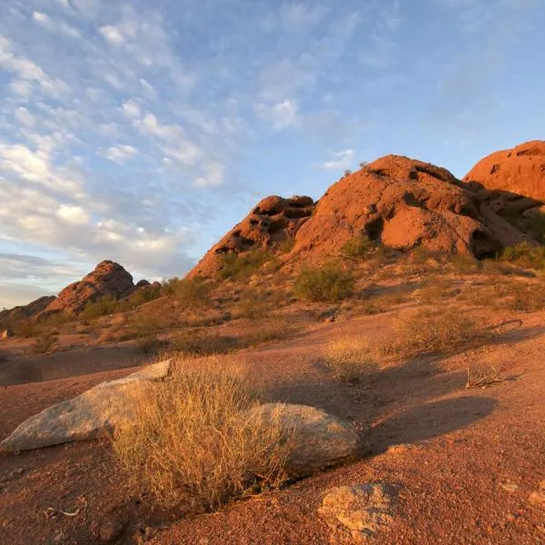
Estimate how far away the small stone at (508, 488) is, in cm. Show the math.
Endpoints: (499, 484), (518, 489)
Actual span ~ 13.1 cm
Span in pixels = sqrt((518 - 499)**2 + (489 - 484)**2) = 20 px
Focal length ~ 460 px
Distance = focal length * actual span / span in pixels = 460 * 13.1 / 20 = 301.3 cm
